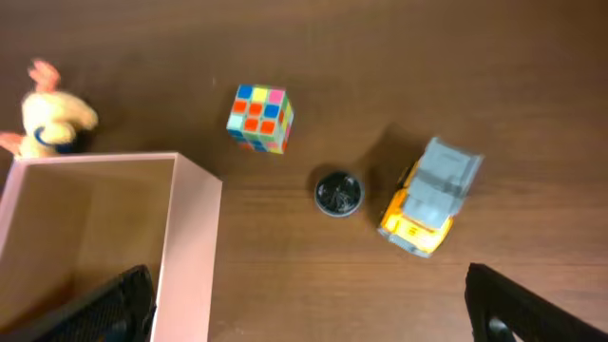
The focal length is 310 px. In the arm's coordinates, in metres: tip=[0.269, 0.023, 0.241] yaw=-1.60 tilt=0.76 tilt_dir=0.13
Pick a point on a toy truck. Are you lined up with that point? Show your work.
Toy truck: pixel (427, 200)
Going straight down, the gripper lands at: (336, 276)
Gap right in the image ≈ 0.083 m
Gap up in the image ≈ 0.063 m
Image right, in the arm's axes = (cos(yaw), sin(yaw)) = (cos(-1.60), sin(-1.60)) = (-0.029, -1.000)
Image up, in the arm's axes = (-sin(yaw), cos(yaw)) = (1.000, -0.029)
Move = gap right × image right + gap up × image up = 0.083 × (-0.029, -1.000) + 0.063 × (1.000, -0.029) = (0.061, -0.085) m
New position = tip + move = (0.269, 0.023) + (0.061, -0.085) = (0.330, -0.062) m
Distance to move = √(0.061² + (-0.085)²) = 0.105 m
Lined up (within 0.02 m)? 0.105 ≥ 0.02, so no
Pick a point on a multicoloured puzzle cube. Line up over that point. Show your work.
Multicoloured puzzle cube: pixel (260, 120)
Going straight down, the gripper lands at: (336, 276)
Gap right in the image ≈ -0.077 m
Gap up in the image ≈ 0.162 m
Image right, in the arm's axes = (cos(yaw), sin(yaw)) = (cos(-1.60), sin(-1.60)) = (-0.029, -1.000)
Image up, in the arm's axes = (-sin(yaw), cos(yaw)) = (1.000, -0.029)
Move = gap right × image right + gap up × image up = -0.077 × (-0.029, -1.000) + 0.162 × (1.000, -0.029) = (0.164, 0.072) m
New position = tip + move = (0.269, 0.023) + (0.164, 0.072) = (0.433, 0.095) m
Distance to move = √(0.164² + 0.072²) = 0.179 m
Already lined up (within 0.02 m)? 0.179 ≥ 0.02, so no
